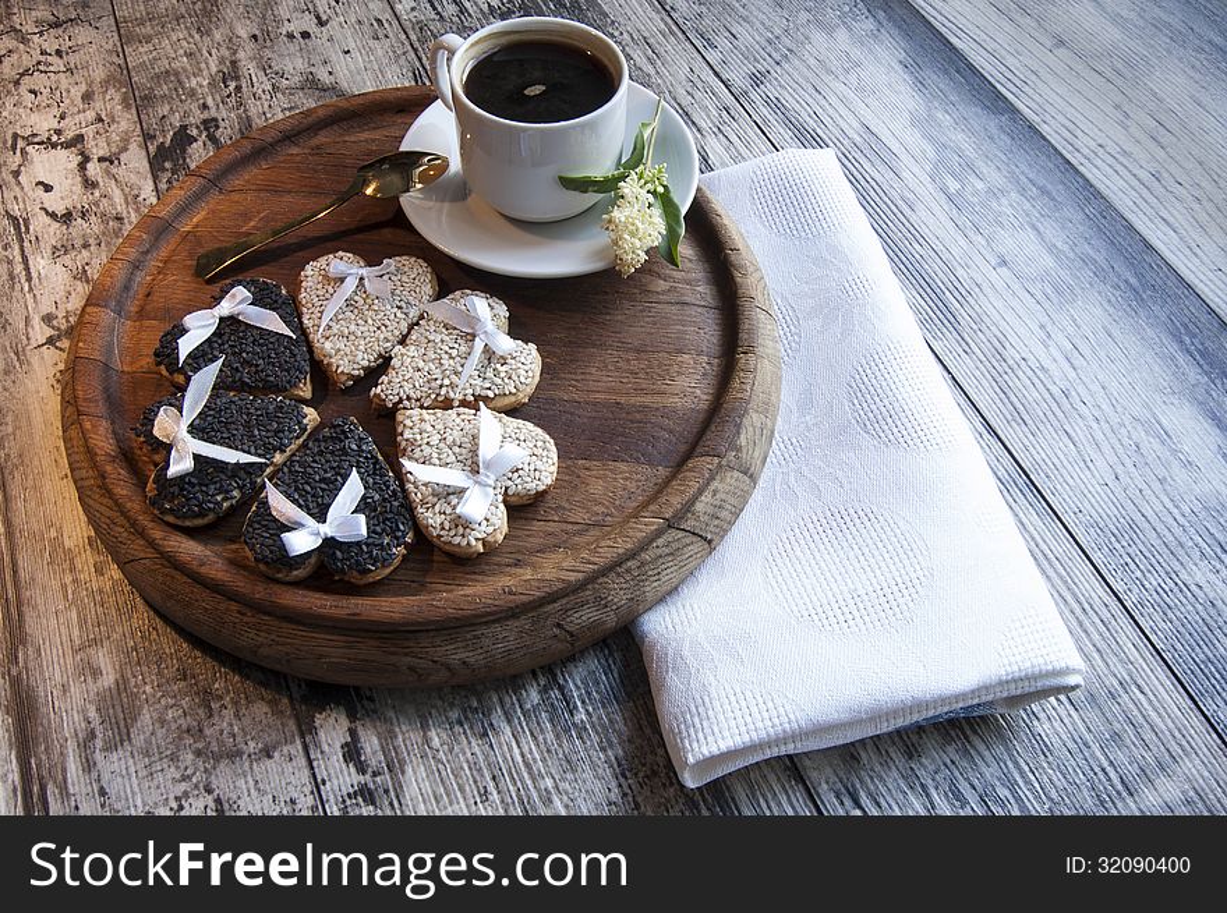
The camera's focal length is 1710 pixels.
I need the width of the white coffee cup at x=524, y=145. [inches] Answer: 3.2 inches
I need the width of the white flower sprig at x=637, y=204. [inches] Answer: 2.0 inches
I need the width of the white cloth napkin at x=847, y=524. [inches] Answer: 6.7 inches
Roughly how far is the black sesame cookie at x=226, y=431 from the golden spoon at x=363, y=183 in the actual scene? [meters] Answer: 0.152 meters
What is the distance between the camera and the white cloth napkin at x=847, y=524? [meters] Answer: 0.760 meters
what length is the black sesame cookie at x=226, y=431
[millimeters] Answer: 77 millimeters
